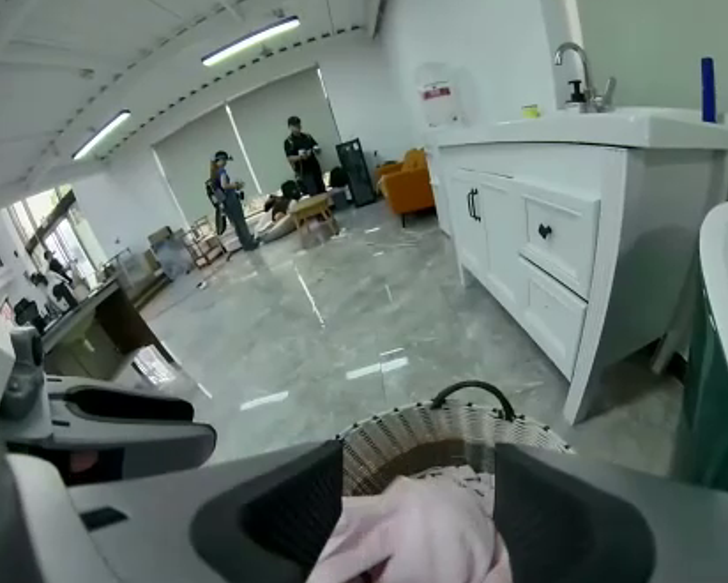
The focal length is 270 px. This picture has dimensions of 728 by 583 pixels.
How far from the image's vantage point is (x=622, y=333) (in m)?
0.432

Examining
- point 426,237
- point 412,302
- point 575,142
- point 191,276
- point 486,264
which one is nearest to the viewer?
point 575,142

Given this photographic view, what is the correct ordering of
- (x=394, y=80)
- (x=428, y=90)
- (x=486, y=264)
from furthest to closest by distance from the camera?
(x=394, y=80) > (x=428, y=90) > (x=486, y=264)

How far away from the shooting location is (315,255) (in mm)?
2822

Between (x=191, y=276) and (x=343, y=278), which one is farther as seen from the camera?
(x=191, y=276)

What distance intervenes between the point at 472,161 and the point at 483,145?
0.118 meters

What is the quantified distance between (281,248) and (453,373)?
321.7 cm

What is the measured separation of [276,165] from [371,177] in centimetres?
168.5

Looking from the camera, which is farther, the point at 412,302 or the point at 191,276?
the point at 191,276

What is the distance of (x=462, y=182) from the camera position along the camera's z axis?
3.227ft

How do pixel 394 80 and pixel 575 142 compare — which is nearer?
pixel 575 142

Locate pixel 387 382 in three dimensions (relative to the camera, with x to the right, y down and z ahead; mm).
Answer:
(89, 364, 1025)

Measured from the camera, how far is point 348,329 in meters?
1.445

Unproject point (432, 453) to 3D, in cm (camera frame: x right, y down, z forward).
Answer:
(13.3, 33.8, 48.5)

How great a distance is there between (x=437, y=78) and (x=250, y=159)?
384.8 cm

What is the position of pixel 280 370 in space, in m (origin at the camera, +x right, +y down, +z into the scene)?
(-0.443, 0.400, 1.351)

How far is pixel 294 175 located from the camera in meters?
4.636

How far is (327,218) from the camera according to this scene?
131.20 inches

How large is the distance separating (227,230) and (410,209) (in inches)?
135.13

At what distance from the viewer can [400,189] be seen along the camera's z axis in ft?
8.290

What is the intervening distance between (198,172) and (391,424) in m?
5.506

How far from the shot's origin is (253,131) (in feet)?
13.740

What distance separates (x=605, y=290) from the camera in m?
0.376
